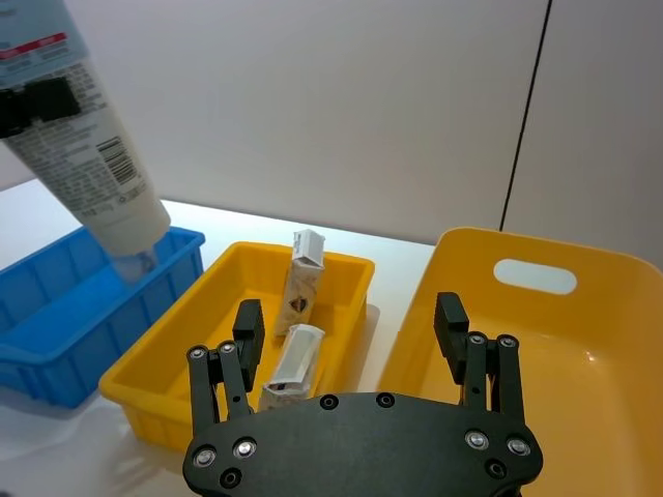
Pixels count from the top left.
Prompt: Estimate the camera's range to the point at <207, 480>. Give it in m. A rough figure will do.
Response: 0.10 m

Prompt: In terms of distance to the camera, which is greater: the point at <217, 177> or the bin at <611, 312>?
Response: the point at <217, 177>

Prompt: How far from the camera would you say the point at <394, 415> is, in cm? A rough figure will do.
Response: 11 cm

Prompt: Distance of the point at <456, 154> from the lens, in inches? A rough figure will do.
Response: 22 in

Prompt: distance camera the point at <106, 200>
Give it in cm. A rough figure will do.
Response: 24 cm

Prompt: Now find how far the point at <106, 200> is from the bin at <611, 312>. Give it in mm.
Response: 471 mm

